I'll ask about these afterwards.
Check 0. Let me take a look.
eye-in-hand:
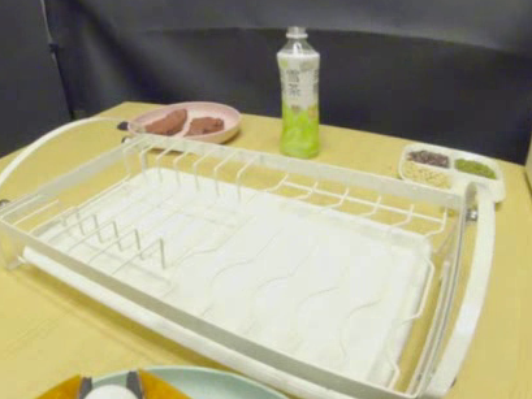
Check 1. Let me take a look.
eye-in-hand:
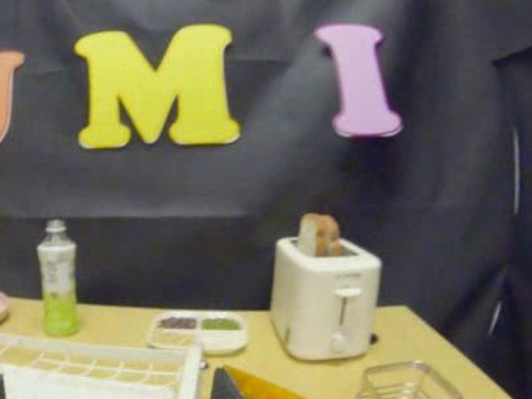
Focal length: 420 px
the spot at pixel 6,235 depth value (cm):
80
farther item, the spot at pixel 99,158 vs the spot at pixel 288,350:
spot at pixel 99,158
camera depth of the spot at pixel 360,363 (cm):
56
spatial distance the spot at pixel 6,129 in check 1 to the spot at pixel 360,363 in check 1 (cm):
88
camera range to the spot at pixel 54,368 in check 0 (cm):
25
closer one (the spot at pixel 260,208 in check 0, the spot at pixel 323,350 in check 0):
spot at pixel 323,350 in check 0
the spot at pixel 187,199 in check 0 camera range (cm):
50
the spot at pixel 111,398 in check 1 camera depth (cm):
40
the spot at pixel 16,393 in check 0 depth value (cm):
22
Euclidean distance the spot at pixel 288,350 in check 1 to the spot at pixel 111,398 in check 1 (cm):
28
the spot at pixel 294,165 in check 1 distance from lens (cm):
90
